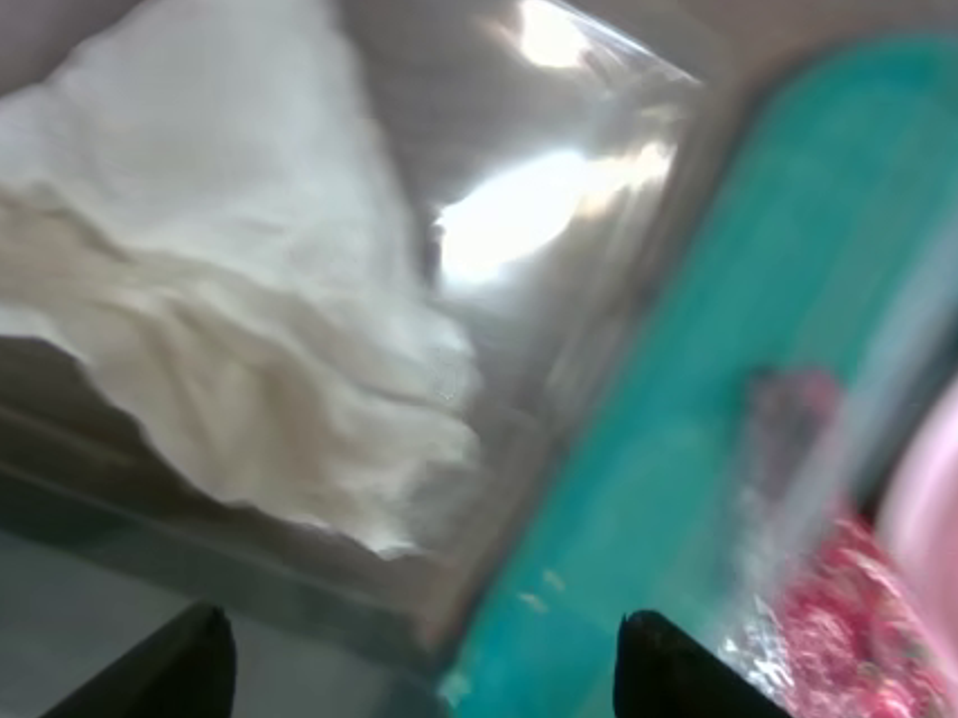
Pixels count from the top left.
* **the white napkin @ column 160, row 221 lateral position vs fingertips:** Left 6 cm.
* **the white napkin depth along approach from the gripper tips:** 9 cm.
* **Up or down in image to aim the fingers at the white napkin:** Up.
